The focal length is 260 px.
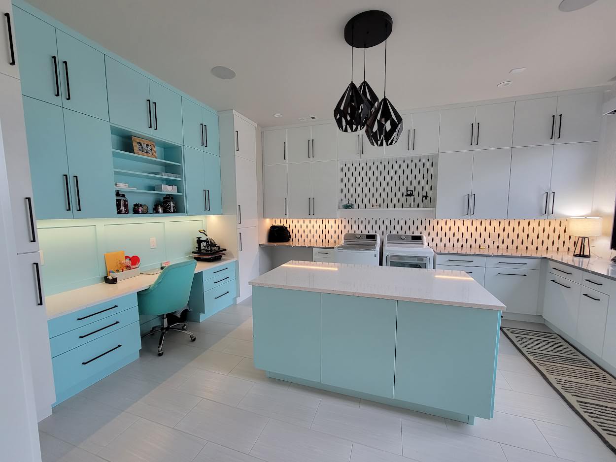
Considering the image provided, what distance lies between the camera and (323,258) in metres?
4.06

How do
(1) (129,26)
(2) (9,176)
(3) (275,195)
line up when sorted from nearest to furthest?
(2) (9,176) < (1) (129,26) < (3) (275,195)

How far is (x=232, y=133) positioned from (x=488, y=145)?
3.49 m

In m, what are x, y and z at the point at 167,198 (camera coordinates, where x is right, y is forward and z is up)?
(-1.69, 3.09, 0.40)

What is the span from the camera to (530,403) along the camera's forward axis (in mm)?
1869

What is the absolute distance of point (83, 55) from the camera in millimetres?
2066

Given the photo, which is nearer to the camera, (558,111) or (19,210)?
(19,210)

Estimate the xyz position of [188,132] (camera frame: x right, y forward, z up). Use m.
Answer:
(-1.47, 3.16, 1.22)

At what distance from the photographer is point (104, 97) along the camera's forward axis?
2.23m

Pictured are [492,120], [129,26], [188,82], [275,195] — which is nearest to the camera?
[129,26]

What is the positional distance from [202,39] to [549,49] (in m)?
2.91

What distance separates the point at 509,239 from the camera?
363 cm

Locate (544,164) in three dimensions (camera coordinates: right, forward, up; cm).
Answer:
(297, 321, 84)

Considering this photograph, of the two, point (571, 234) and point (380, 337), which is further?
point (571, 234)

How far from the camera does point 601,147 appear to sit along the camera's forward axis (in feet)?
9.80

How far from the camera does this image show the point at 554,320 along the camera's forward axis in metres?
2.89

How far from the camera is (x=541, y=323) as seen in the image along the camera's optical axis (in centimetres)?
318

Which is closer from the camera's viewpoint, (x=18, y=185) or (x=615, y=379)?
(x=18, y=185)

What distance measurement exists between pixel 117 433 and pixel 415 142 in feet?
14.0

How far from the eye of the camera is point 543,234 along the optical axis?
3.49 metres

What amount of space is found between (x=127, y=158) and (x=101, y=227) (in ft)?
2.55

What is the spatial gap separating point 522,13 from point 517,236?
2817 mm

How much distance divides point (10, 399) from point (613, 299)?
3547 millimetres
